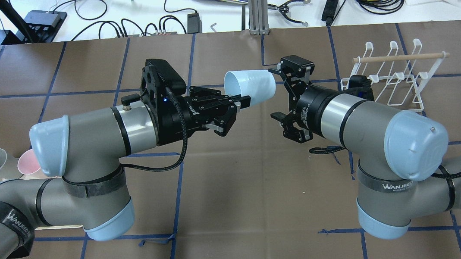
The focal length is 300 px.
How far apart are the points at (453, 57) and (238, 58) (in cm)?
70.8
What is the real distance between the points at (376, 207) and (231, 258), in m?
0.463
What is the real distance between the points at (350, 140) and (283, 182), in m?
0.451
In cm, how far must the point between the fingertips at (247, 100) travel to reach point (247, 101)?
1.5
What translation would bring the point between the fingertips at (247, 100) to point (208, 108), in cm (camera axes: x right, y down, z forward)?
-6.3, 2.5, -6.7
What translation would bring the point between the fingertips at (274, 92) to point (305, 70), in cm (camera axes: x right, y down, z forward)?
4.5, -1.3, -10.9
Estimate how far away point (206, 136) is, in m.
0.912
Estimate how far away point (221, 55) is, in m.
1.042
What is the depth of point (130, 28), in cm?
122.2
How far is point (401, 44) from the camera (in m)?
1.013
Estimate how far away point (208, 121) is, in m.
0.487
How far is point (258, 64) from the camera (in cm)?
101.6
